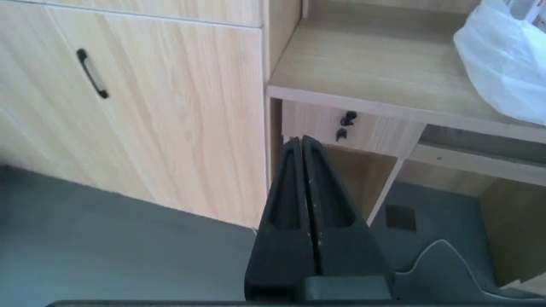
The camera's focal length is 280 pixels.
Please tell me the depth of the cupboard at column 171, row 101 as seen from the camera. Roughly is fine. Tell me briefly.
The depth is 62 centimeters.

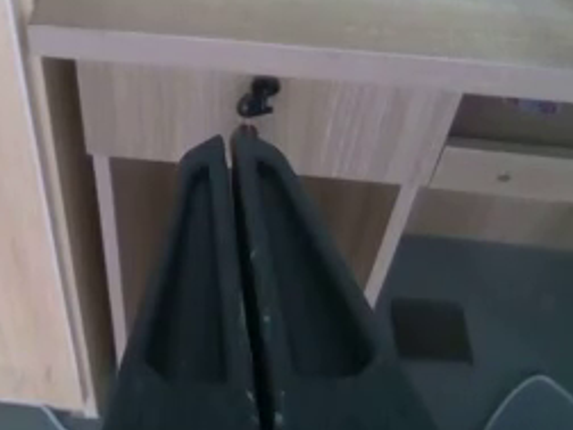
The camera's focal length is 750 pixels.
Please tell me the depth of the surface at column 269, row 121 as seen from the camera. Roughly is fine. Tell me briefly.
The depth is 56 centimeters.

